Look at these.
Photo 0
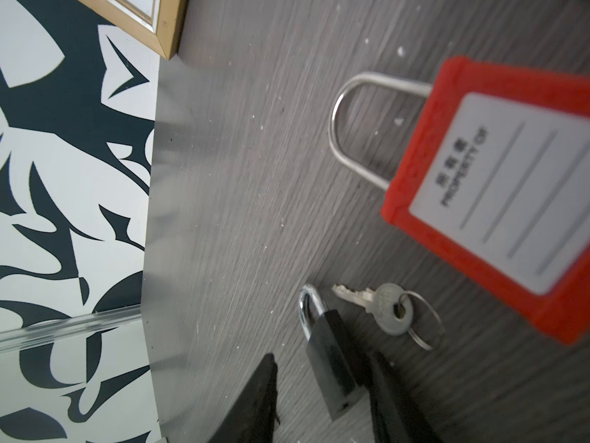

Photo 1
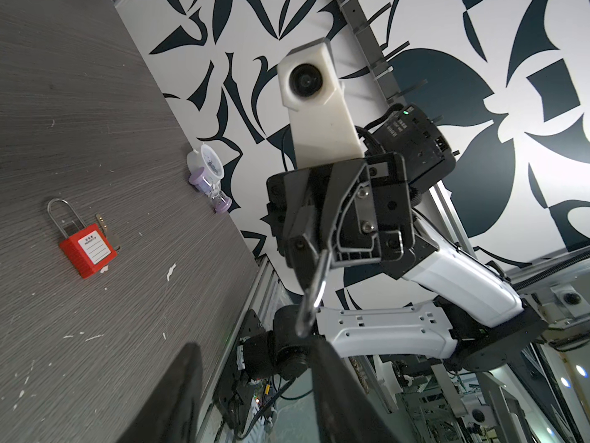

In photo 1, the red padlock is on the left.
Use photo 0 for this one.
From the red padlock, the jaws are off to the left as seen in the photo.
